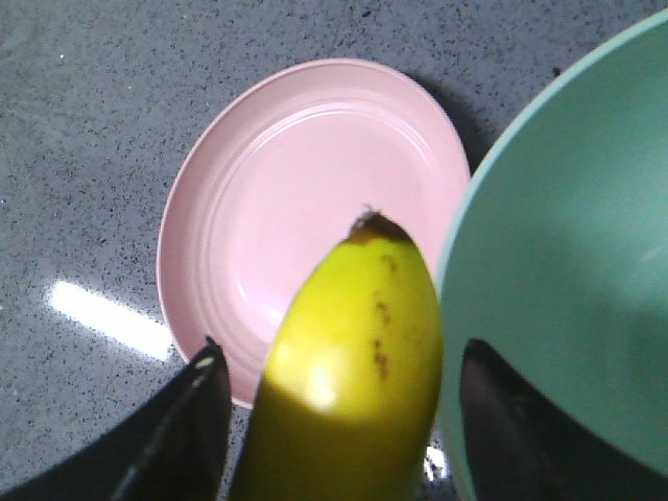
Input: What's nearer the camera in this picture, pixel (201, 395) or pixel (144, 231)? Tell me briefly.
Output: Of pixel (201, 395) and pixel (144, 231), nearest the camera position is pixel (201, 395).
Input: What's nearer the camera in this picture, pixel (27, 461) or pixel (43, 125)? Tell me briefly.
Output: Of pixel (27, 461) and pixel (43, 125), nearest the camera position is pixel (27, 461).
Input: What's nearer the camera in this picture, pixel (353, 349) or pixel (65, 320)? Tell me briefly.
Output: Of pixel (353, 349) and pixel (65, 320), nearest the camera position is pixel (353, 349).
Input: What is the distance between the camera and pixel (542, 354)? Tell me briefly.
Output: From the lens, pixel (542, 354) is about 18.8 centimetres away.
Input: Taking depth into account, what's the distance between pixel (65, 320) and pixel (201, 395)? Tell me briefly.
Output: The Euclidean distance from pixel (65, 320) to pixel (201, 395) measures 32.9 centimetres.
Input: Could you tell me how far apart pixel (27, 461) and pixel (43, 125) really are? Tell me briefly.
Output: distance from pixel (27, 461) to pixel (43, 125) is roughly 28.4 centimetres
